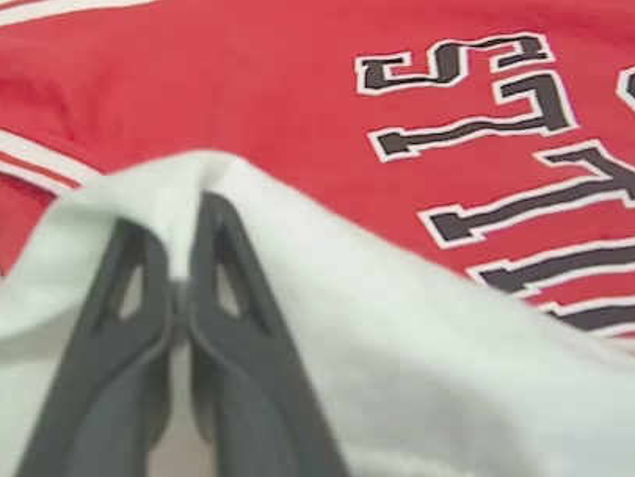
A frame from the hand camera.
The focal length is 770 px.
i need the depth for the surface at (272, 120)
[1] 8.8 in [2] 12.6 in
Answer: [1] 8.8 in
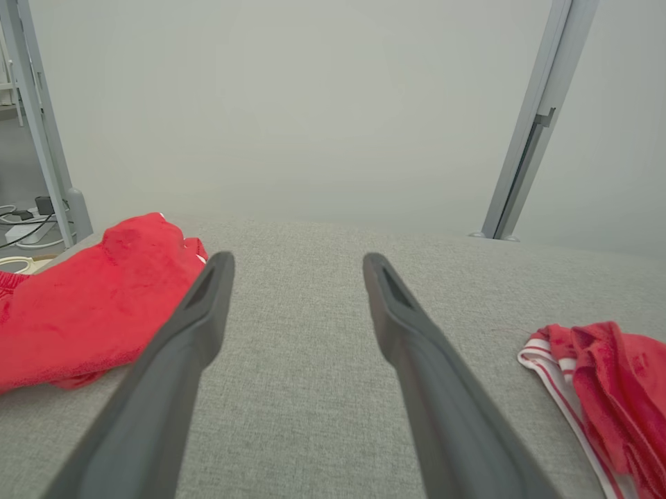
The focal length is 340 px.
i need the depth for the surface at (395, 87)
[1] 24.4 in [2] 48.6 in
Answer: [1] 24.4 in
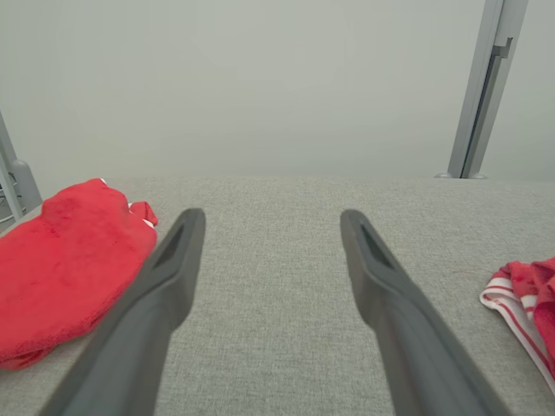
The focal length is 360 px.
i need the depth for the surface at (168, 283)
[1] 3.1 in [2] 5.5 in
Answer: [1] 3.1 in
